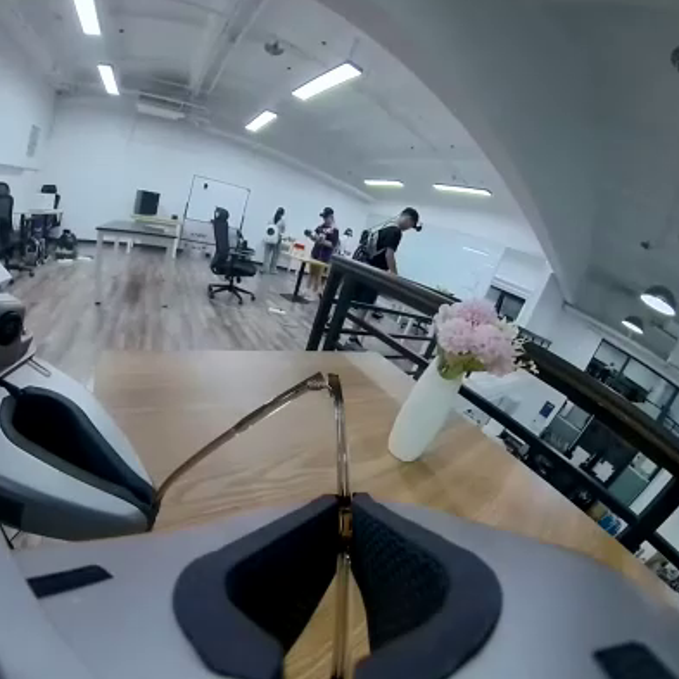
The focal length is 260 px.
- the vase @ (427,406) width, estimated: 7.4 cm
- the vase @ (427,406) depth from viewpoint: 40.4 cm
